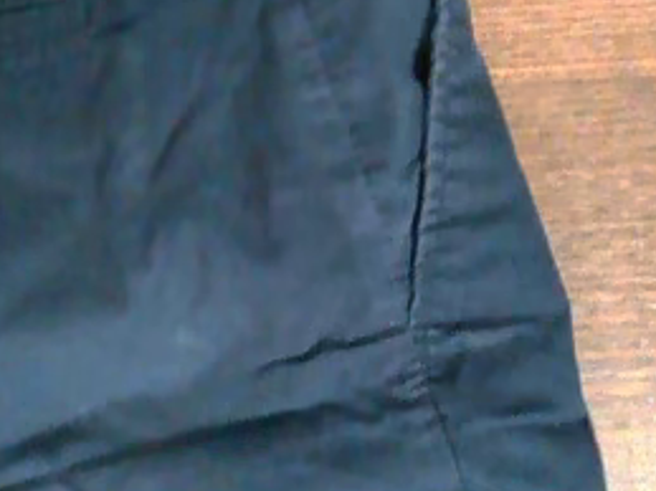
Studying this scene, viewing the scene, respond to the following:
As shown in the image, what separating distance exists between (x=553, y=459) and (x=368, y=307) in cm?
6.9

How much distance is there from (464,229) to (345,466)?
7.9 centimetres

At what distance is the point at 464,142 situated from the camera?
0.25 m

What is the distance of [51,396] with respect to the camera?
245mm

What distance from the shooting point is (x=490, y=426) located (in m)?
0.25

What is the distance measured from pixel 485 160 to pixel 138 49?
112 millimetres

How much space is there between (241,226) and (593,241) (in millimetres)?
104

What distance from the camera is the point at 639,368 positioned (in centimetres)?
24.7

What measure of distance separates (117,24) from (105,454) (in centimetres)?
13.3

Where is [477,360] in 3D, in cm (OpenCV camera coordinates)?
(4.3, 3.4, 24.7)

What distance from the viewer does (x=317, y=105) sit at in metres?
0.25

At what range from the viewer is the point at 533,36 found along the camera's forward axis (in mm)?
253

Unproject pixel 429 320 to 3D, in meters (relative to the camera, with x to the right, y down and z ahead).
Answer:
(0.029, 0.022, 0.248)

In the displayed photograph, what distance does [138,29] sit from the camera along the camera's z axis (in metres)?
0.25

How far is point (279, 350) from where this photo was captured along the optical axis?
0.25 meters

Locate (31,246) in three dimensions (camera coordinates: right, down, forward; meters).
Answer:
(-0.092, 0.000, 0.248)

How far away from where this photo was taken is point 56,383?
24.5cm

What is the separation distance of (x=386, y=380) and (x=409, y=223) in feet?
0.15
